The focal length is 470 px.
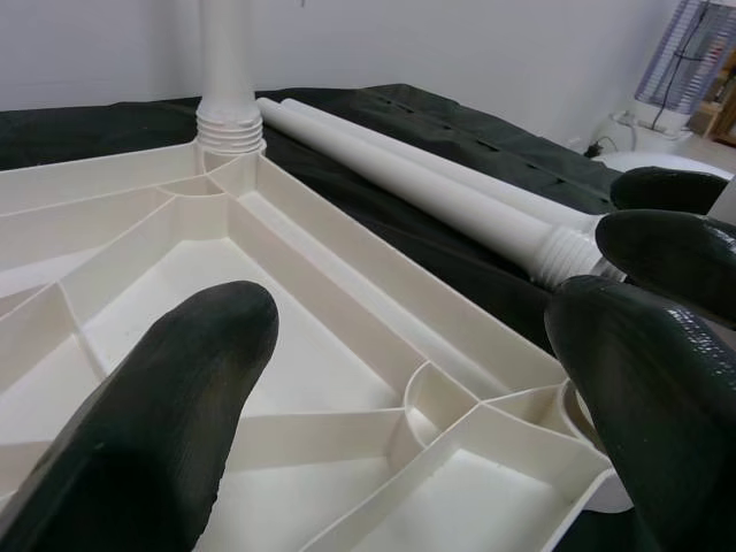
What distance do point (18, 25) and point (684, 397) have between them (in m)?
0.446

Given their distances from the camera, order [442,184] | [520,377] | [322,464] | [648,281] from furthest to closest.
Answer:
[442,184], [520,377], [322,464], [648,281]

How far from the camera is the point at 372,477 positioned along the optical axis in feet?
0.557

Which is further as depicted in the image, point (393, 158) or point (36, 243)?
point (393, 158)

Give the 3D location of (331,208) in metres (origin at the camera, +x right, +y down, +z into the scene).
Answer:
(-0.026, -0.038, 0.274)

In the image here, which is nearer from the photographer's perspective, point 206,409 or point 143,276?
point 206,409

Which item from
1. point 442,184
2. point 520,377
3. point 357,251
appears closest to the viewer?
point 520,377

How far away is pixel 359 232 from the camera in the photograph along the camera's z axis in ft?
0.869

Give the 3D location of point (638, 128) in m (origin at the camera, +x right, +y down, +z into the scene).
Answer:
(0.637, -0.350, 1.100)

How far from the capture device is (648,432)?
69 millimetres

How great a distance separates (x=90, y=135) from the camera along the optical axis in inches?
13.75

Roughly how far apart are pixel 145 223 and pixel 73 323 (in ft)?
0.218

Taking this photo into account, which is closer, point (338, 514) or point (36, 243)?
point (338, 514)

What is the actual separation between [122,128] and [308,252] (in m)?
0.213

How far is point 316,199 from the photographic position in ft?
0.920

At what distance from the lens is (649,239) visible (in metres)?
0.134

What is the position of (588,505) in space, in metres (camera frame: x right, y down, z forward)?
(0.082, 0.089, 0.174)

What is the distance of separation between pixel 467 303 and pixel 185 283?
0.146 meters

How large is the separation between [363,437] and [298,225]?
0.506 feet

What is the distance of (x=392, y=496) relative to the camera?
159 mm

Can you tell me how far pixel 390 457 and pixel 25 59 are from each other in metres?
0.390

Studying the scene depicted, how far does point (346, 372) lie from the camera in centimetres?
21.1

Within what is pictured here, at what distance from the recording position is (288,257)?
0.808 ft
